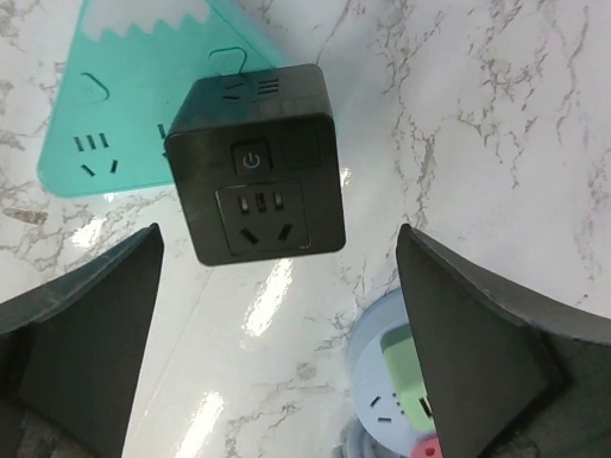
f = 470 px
**Question:** Say someone nudges the teal socket board near column 126, row 67 straight away from the middle of the picture. Would it slide left or right?
**Answer:** Left.

**Question:** For the teal socket board near column 126, row 67 to come early in a sideways sweep across the picture, which side should the sweep start on, left or right?
**Answer:** Left.

